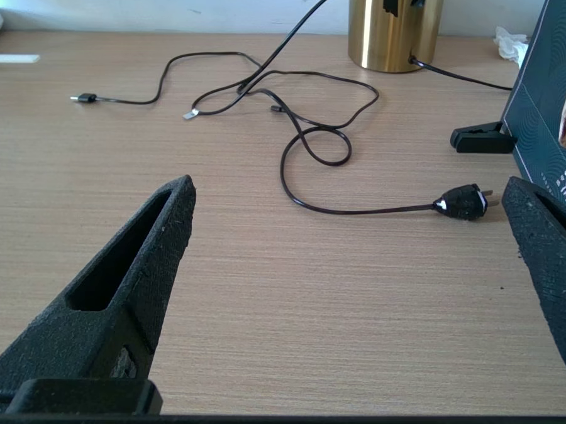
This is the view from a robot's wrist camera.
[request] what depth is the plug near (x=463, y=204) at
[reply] That's 35.1 centimetres.
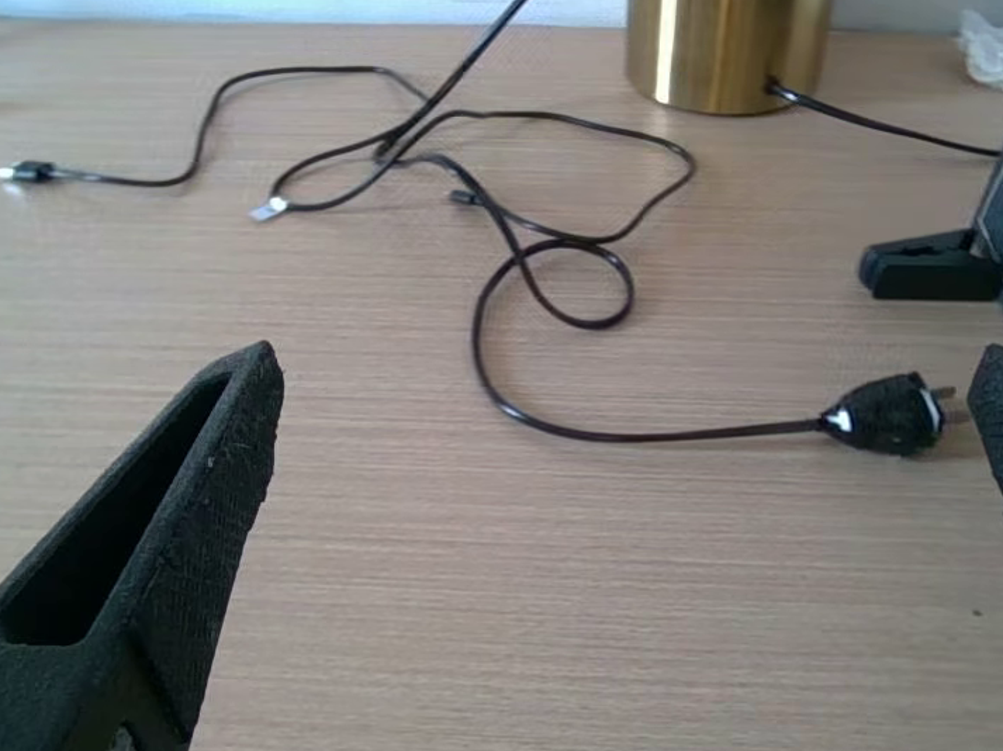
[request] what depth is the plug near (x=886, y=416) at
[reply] That's 34.5 centimetres.
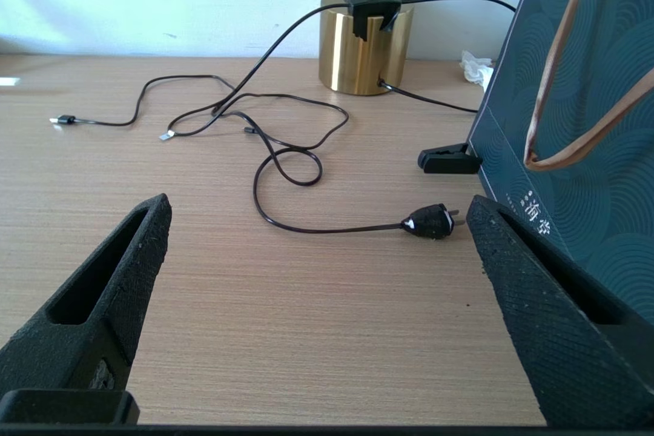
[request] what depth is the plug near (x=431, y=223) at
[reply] That's 34.9 centimetres.
